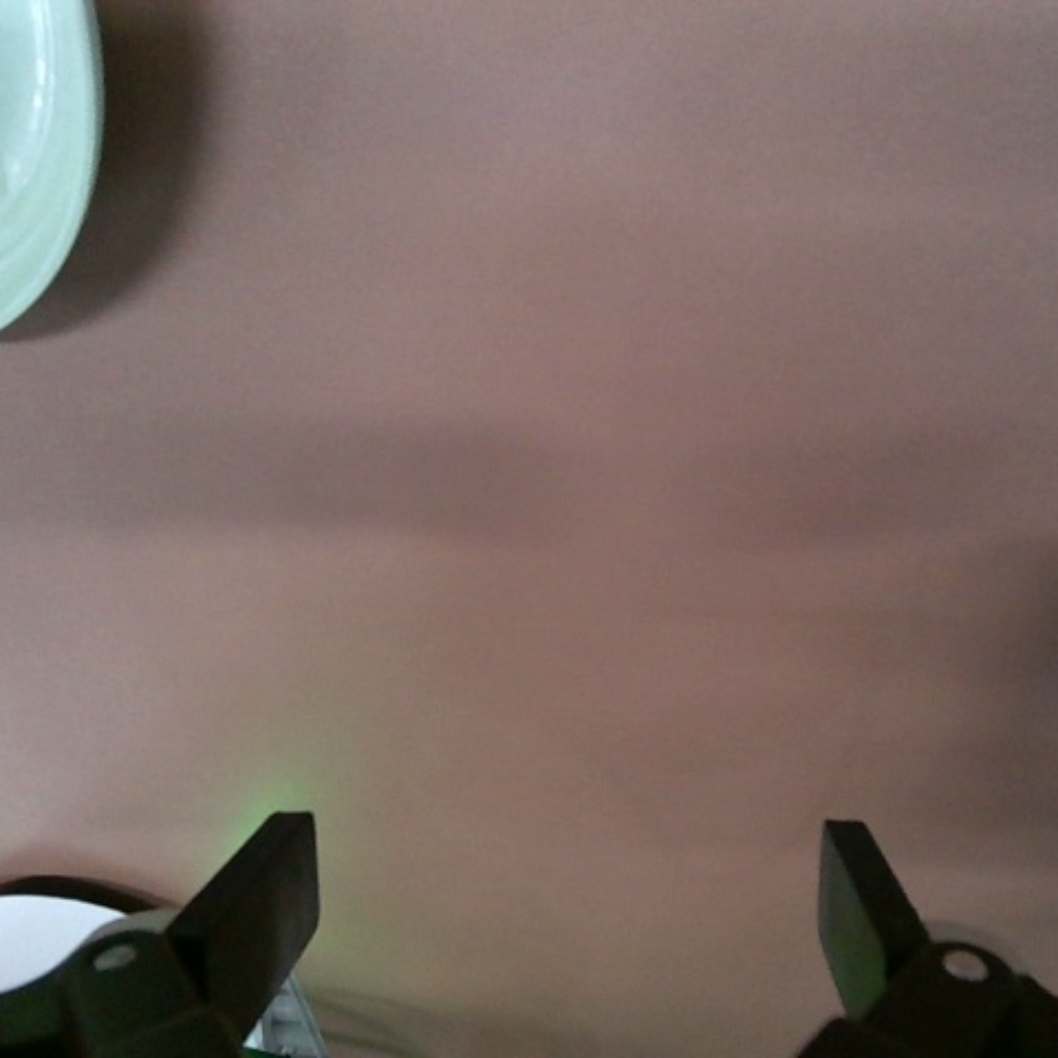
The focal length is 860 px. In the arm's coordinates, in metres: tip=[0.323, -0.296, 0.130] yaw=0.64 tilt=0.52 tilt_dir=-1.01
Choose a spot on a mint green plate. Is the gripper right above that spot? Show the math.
Mint green plate: pixel (7, 71)
Spot straight below the gripper: (606, 482)
Offset right in the picture ≈ -0.142 m
Offset up in the picture ≈ 0.123 m
Picture right, in the arm's axes = (cos(yaw), sin(yaw)) = (cos(0.64), sin(0.64)) = (0.802, 0.597)
Picture up, in the arm's axes = (-sin(yaw), cos(yaw)) = (-0.597, 0.802)
Move = offset right · picture right + offset up · picture up = -0.142 · (0.802, 0.597) + 0.123 · (-0.597, 0.802) = (-0.187, 0.014) m
New position = tip + move = (0.323, -0.296) + (-0.187, 0.014) = (0.136, -0.282) m
Distance to move = √((-0.187)² + 0.014²) = 0.188 m
Lined up (within 0.02 m)? 0.188 ≥ 0.02, so no
